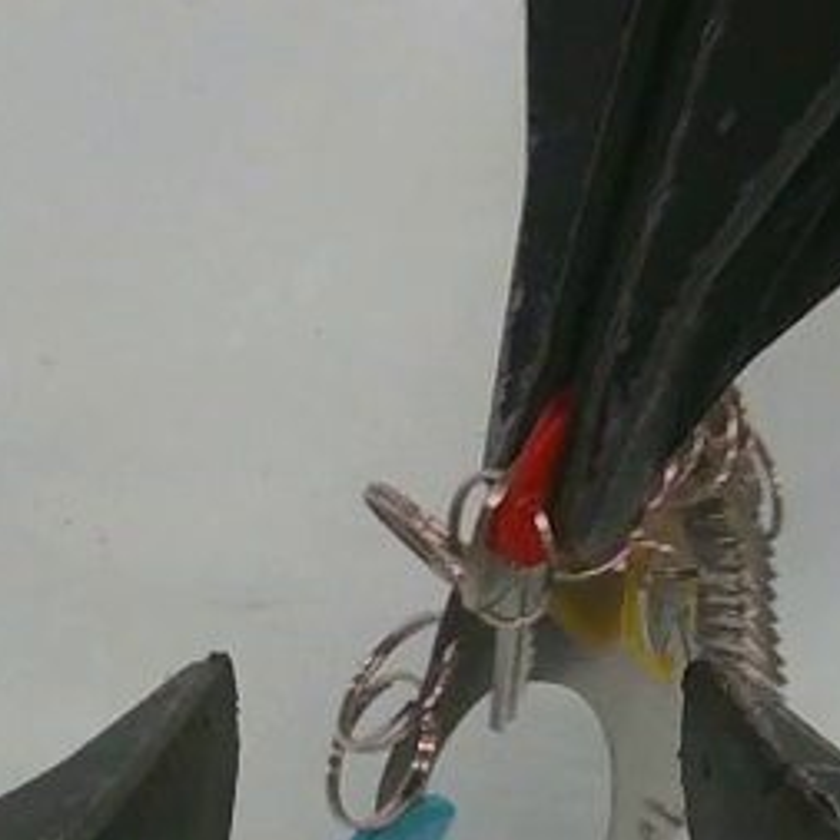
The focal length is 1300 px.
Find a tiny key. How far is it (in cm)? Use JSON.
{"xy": [536, 473], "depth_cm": 14.7}
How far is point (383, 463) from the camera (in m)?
0.42
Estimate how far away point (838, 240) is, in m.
0.14
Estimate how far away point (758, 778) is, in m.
0.12
